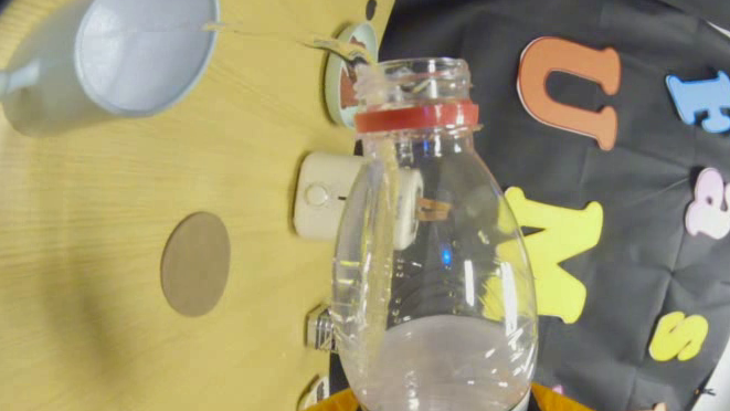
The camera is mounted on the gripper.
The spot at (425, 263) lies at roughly 8.5 cm from the camera.
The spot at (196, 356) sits 30.2 cm from the camera.
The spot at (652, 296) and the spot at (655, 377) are 37.4 cm apart.
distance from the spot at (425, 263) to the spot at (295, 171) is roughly 45.7 cm
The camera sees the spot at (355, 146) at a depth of 78.9 cm.
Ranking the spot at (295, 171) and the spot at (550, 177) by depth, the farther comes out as the spot at (550, 177).
